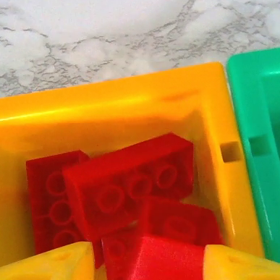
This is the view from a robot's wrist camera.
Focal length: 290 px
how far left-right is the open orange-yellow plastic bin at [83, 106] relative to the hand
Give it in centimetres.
It's 2.5 centimetres left.
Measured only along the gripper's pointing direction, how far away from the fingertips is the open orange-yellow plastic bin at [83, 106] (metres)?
I'd say 0.034 metres.
